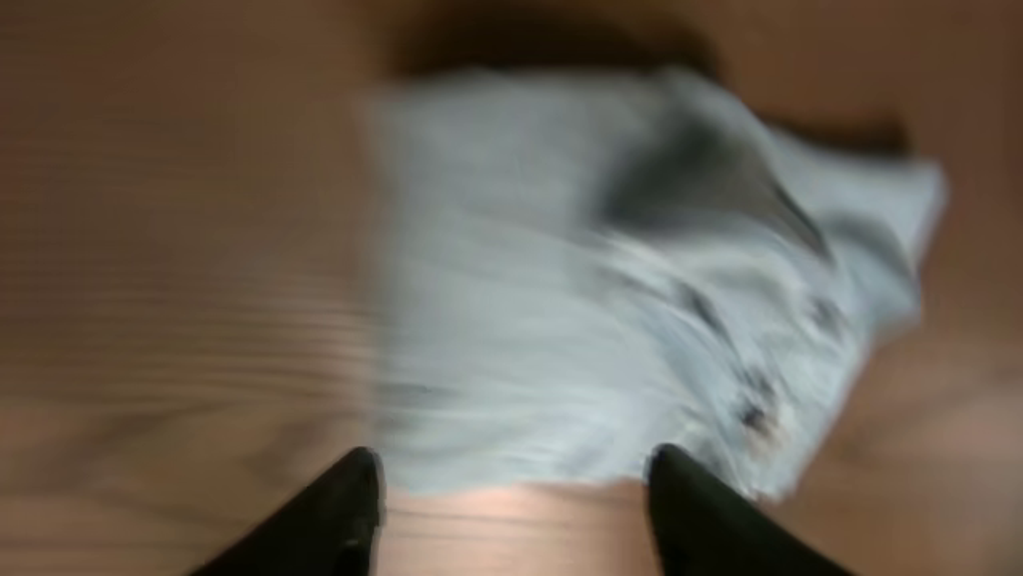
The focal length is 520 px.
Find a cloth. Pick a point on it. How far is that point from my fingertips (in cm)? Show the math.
Where the fingertips would meet: pixel (510, 472), depth ≈ 9.5 cm
Cloth: pixel (648, 279), depth ≈ 23.6 cm
Ahead = object depth - fingertip depth = 23.6 - 9.5 = 14.1 cm
Right of the fingertips ≈ 6.1 cm
Down from the fingertips ≈ -3.8 cm
Straight-line distance = sqrt(ahead^2 + right^2 + down^2) = sqrt(14.1^2 + 6.1^2 + (-3.8)^2) = 15.8 cm
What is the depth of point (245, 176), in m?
0.206
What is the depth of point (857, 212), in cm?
24.1
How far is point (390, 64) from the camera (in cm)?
19.9
